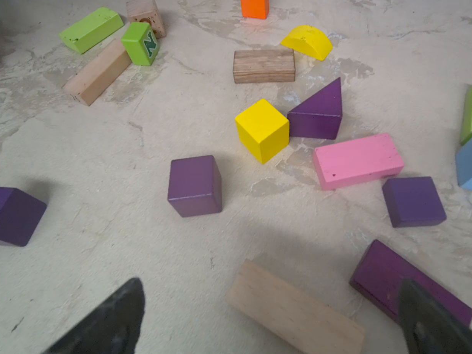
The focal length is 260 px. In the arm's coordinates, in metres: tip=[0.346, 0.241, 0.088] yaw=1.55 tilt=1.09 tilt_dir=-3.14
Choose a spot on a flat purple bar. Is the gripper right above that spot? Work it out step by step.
Flat purple bar: pixel (385, 273)
Spot straight below the gripper: (276, 316)
Gap right in the picture ≈ 0.065 m
Gap up in the picture ≈ 0.021 m
Picture right, in the arm's axes = (cos(yaw), sin(yaw)) = (cos(1.55), sin(1.55)) = (0.021, 1.000)
Picture up, in the arm's axes = (-sin(yaw), cos(yaw)) = (-1.000, 0.021)
Move = gap right × picture right + gap up × picture up = 0.065 × (0.021, 1.000) + 0.021 × (-1.000, 0.021) = (-0.020, 0.065) m
New position = tip + move = (0.346, 0.241) + (-0.020, 0.065) = (0.326, 0.306) m
Distance to move = √((-0.020)² + 0.065²) = 0.068 m
Lined up (within 0.02 m)? 0.068 ≥ 0.02, so no
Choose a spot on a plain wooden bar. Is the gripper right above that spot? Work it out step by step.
Plain wooden bar: pixel (296, 316)
Spot straight below the gripper: (276, 316)
Gap right in the picture ≈ 0.011 m
Gap up in the picture ≈ 0.000 m
Picture right, in the arm's axes = (cos(yaw), sin(yaw)) = (cos(1.55), sin(1.55)) = (0.021, 1.000)
Picture up, in the arm's axes = (-sin(yaw), cos(yaw)) = (-1.000, 0.021)
Move = gap right × picture right + gap up × picture up = 0.011 × (0.021, 1.000) + 0.000 × (-1.000, 0.021) = (0.000, 0.011) m
New position = tip + move = (0.346, 0.241) + (0.000, 0.011) = (0.346, 0.252) m
Distance to move = √(0.000² + 0.011²) = 0.011 m
Lined up (within 0.02 m)? 0.011 < 0.02, so yes
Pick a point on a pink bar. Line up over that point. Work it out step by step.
Pink bar: pixel (358, 160)
Spot straight below the gripper: (276, 316)
Gap right in the picture ≈ 0.061 m
Gap up in the picture ≈ 0.093 m
Picture right, in the arm's axes = (cos(yaw), sin(yaw)) = (cos(1.55), sin(1.55)) = (0.021, 1.000)
Picture up, in the arm's axes = (-sin(yaw), cos(yaw)) = (-1.000, 0.021)
Move = gap right × picture right + gap up × picture up = 0.061 × (0.021, 1.000) + 0.093 × (-1.000, 0.021) = (-0.092, 0.063) m
New position = tip + move = (0.346, 0.241) + (-0.092, 0.063) = (0.254, 0.304) m
Distance to move = √((-0.092)² + 0.063²) = 0.112 m
Lined up before the move (within 0.02 m)? 0.112 ≥ 0.02, so no
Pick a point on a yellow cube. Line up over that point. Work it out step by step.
Yellow cube: pixel (261, 130)
Spot straight below the gripper: (276, 316)
Gap right in the picture ≈ -0.010 m
Gap up in the picture ≈ 0.109 m
Picture right, in the arm's axes = (cos(yaw), sin(yaw)) = (cos(1.55), sin(1.55)) = (0.021, 1.000)
Picture up, in the arm's axes = (-sin(yaw), cos(yaw)) = (-1.000, 0.021)
Move = gap right × picture right + gap up × picture up = -0.010 × (0.021, 1.000) + 0.109 × (-1.000, 0.021) = (-0.109, -0.008) m
New position = tip + move = (0.346, 0.241) + (-0.109, -0.008) = (0.237, 0.233) m
Distance to move = √((-0.109)² + (-0.008)²) = 0.109 m
Lined up before the move (within 0.02 m)? 0.109 ≥ 0.02, so no
